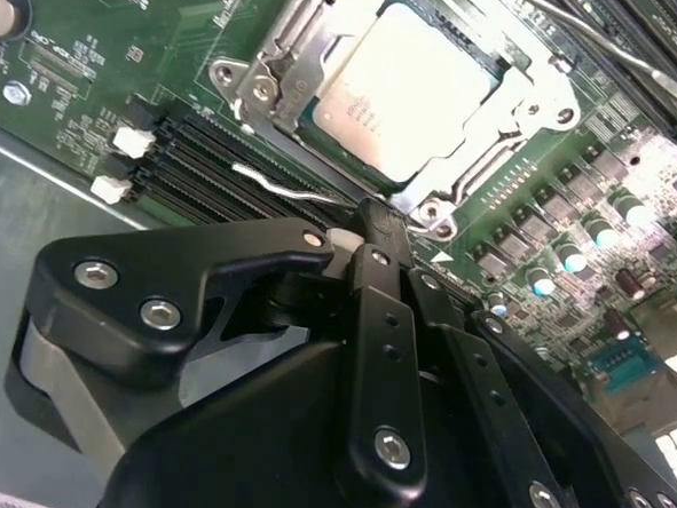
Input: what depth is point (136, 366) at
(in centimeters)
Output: The camera is 6.7 cm from point (136, 366).
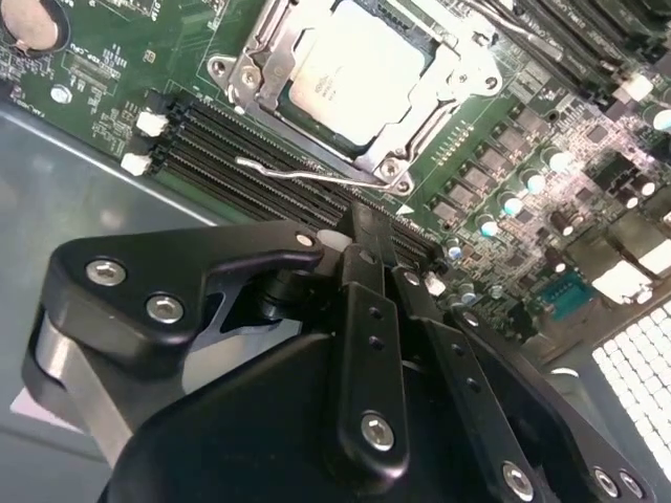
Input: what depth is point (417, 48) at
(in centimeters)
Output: The camera is 15.6 cm from point (417, 48).
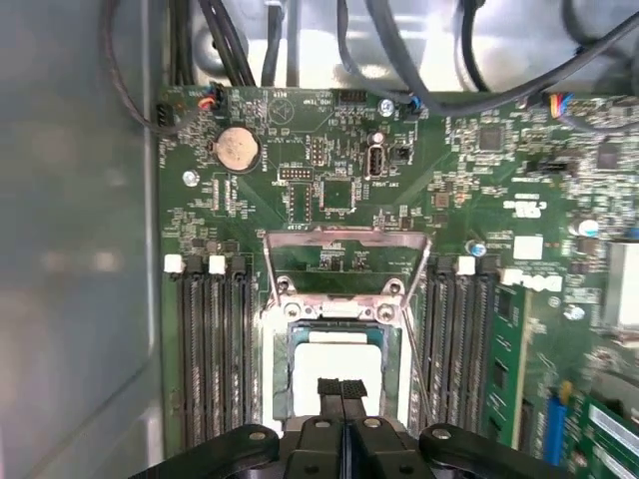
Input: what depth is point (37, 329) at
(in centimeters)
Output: The camera is 11.8 cm from point (37, 329).
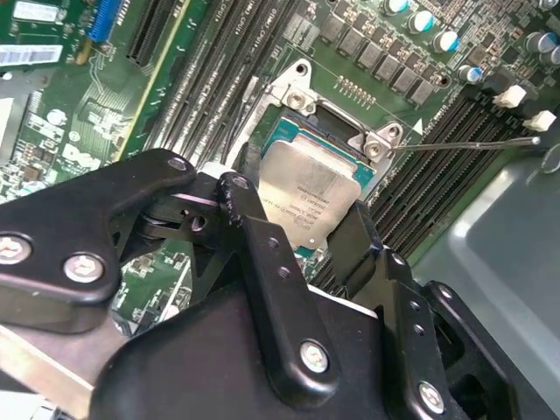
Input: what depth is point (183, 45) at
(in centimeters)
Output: The camera is 14.6 cm from point (183, 45).
